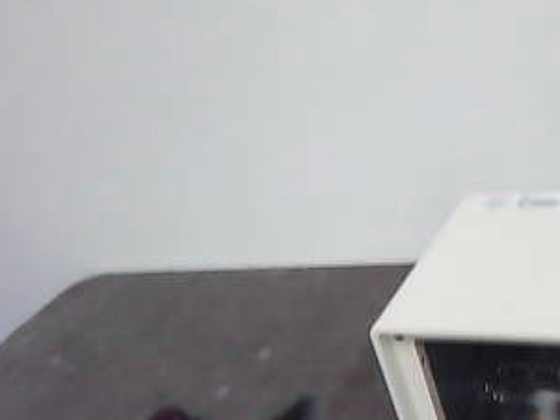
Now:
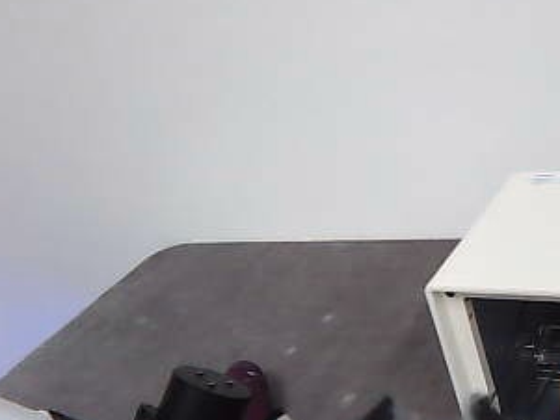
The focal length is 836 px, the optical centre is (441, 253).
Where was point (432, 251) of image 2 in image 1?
[378, 279]
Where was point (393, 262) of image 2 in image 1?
[335, 291]
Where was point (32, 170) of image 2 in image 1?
out of view
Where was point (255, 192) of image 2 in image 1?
[182, 217]
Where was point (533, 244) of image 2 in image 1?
[491, 278]
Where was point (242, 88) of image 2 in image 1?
[164, 104]
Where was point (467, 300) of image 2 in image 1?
[418, 343]
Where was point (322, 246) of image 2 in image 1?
[257, 274]
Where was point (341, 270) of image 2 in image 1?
[278, 300]
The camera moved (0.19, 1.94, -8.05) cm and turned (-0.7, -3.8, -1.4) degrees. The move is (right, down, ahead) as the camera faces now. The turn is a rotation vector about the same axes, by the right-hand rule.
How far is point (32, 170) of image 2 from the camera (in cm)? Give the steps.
Match in image 1: out of view, so can't triangulate
Depth by eye ≈ 139.4 cm
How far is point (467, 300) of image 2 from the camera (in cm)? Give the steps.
Match in image 1: (418, 343)
Lens distortion: small
Corrected for the turn = (418, 343) rotated by (0.7, 3.8, 1.4) degrees = (471, 333)
Disparity in y = 333 - 300 = 33 px
Pixels from centre = 333 - 253 = 80 px
Depth = (focal length × move down - pixels from centre × move ahead) / disparity = (836 × 1.94 - 80 × (-8.05)) / 33 = (1621.84 - (-644)) / 33 = 2265.84 / 33 = 68.7 cm
